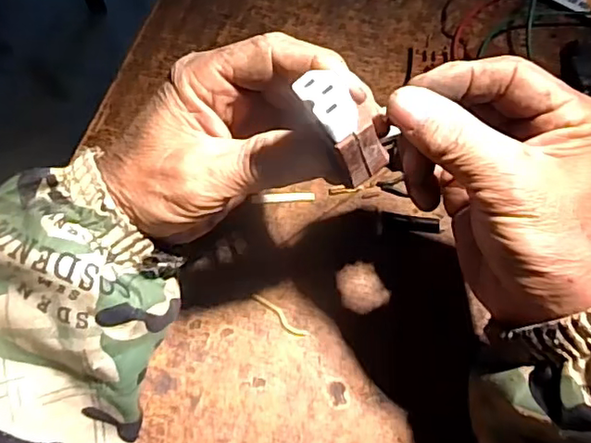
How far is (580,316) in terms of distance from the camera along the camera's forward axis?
22.5 cm

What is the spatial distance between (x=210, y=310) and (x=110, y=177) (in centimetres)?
12.3

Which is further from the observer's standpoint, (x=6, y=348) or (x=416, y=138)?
(x=6, y=348)

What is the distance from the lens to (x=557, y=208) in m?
0.225

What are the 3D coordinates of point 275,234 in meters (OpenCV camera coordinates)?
(-0.012, 0.007, 0.373)

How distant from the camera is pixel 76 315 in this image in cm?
25.8

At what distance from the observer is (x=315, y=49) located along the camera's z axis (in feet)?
0.786

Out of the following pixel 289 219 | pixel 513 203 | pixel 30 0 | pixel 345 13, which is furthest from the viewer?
pixel 30 0

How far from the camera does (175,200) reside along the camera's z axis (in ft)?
0.827

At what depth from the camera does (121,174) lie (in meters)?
0.261

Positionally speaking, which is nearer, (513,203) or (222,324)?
(513,203)

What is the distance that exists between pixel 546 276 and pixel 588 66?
0.253m

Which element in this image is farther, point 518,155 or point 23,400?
point 23,400

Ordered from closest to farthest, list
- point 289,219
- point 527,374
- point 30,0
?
point 527,374 → point 289,219 → point 30,0

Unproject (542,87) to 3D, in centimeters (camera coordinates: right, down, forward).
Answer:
(10.3, -5.6, 23.5)

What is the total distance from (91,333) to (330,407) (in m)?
0.142

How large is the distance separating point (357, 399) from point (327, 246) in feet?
0.306

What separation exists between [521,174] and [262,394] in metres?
0.194

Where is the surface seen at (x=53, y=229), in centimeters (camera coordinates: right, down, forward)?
(-10.2, 0.3, 25.2)

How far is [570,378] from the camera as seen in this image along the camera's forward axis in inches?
9.07

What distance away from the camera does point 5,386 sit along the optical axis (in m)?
0.270

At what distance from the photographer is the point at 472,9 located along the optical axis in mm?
442

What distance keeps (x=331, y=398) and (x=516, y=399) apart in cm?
11.9
